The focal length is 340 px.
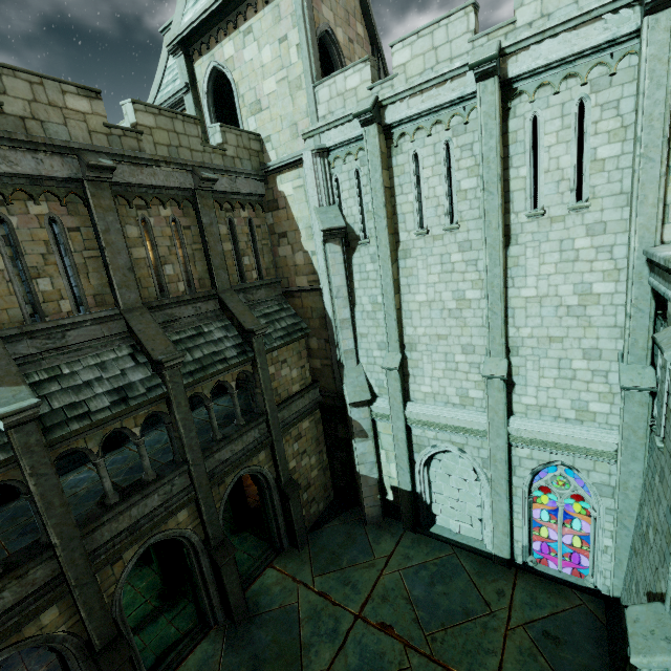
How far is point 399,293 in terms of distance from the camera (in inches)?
468

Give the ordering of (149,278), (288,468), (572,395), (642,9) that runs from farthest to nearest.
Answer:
(288,468) → (149,278) → (572,395) → (642,9)

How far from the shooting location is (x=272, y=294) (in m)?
14.3

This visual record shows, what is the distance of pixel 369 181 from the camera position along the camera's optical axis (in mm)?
10930

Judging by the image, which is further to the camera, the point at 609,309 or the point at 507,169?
the point at 507,169

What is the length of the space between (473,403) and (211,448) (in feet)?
28.2

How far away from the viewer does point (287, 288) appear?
47.5 feet

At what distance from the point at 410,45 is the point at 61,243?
10.9m

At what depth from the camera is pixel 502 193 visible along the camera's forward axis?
30.5ft

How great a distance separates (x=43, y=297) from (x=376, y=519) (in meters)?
13.9

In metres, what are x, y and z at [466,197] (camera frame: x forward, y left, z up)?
(10.00, -3.89, 4.11)

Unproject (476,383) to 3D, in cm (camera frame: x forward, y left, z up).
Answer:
(1097, -461, -156)

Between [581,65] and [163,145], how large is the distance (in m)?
11.3

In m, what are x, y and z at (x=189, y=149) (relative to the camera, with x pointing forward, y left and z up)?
(10.92, 4.76, 6.06)

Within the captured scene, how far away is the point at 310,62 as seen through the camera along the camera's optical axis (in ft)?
37.3

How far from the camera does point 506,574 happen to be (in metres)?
11.4

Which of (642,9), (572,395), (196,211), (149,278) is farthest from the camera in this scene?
(196,211)

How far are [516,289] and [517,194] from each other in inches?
104

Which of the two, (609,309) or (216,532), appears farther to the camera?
(216,532)

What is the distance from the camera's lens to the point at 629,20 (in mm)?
7152

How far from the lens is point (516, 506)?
11.1 m

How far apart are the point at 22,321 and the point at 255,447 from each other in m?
7.40
